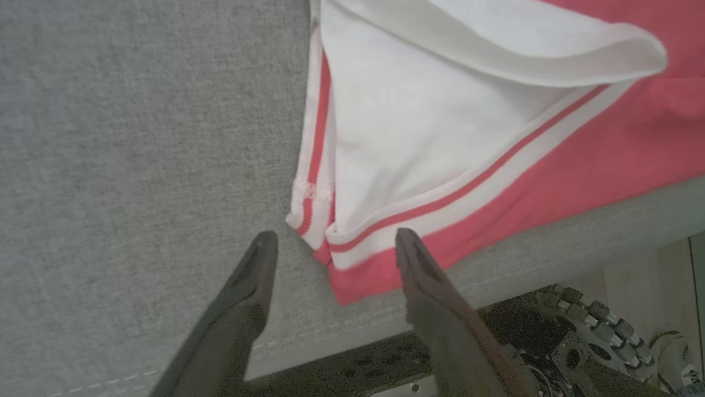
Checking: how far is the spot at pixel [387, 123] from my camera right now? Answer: Approx. 11.8 cm.
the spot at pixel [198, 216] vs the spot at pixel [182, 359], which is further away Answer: The spot at pixel [198, 216].
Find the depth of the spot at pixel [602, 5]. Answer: Approx. 15.1 cm.
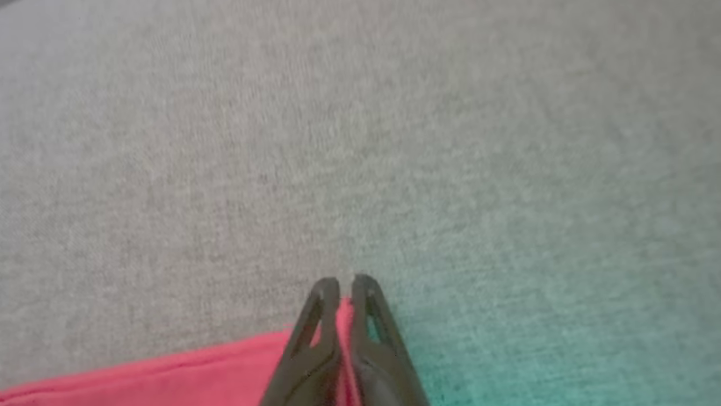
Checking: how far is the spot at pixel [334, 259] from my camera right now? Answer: Approx. 11.4 cm.
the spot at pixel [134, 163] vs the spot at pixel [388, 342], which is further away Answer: The spot at pixel [134, 163].
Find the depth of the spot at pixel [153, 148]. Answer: Approx. 14.2 cm.
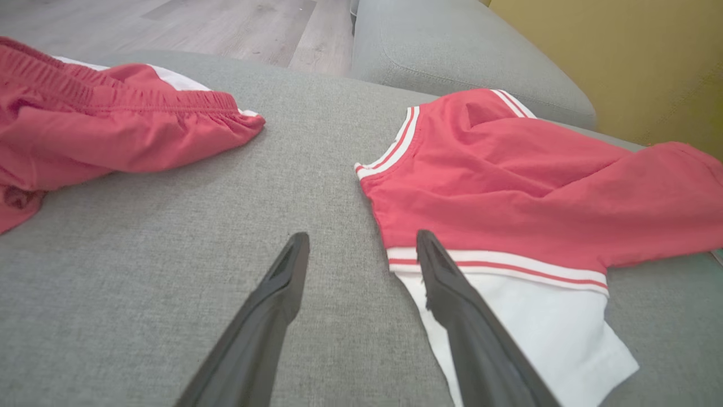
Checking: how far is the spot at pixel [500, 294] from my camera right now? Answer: Approx. 17.6 cm.
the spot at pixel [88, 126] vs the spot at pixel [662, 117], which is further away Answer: The spot at pixel [662, 117].
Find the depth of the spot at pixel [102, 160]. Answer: Approx. 15.1 cm.
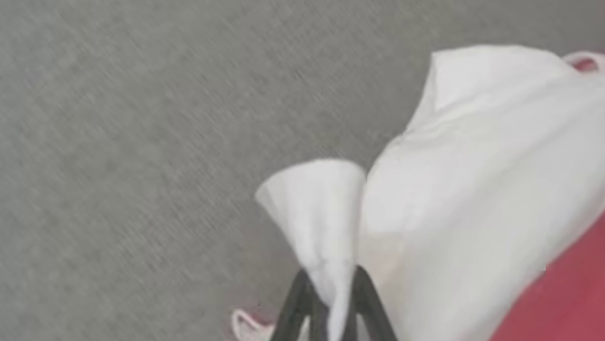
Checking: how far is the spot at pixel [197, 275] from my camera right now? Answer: Approx. 20.3 cm.
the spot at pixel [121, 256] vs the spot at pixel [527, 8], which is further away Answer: The spot at pixel [527, 8].
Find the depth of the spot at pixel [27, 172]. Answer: Approx. 20.7 cm.
